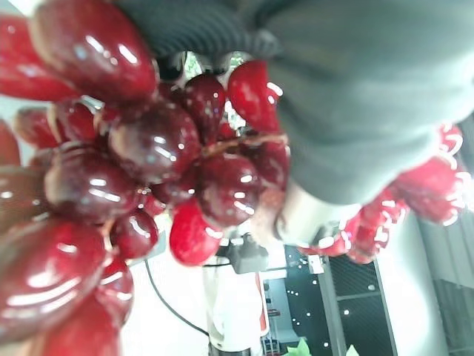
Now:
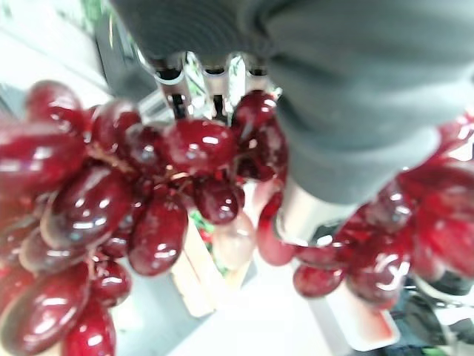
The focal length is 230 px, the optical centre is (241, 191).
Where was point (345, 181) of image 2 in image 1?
on the gripper
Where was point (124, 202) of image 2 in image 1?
moved
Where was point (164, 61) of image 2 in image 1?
on the gripper
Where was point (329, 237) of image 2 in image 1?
on the gripper
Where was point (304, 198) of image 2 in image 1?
on the gripper
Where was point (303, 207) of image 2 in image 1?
on the gripper
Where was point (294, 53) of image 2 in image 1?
on the gripper
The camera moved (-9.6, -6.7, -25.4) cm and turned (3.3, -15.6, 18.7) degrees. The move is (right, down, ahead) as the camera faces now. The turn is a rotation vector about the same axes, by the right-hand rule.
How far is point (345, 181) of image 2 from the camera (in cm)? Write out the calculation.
In image 1: it moves with the camera, so can't triangulate
Depth by eye ≈ 6.2 cm
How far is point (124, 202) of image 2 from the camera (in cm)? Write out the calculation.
In image 1: it moved, so can't triangulate
Depth by eye ≈ 8.9 cm
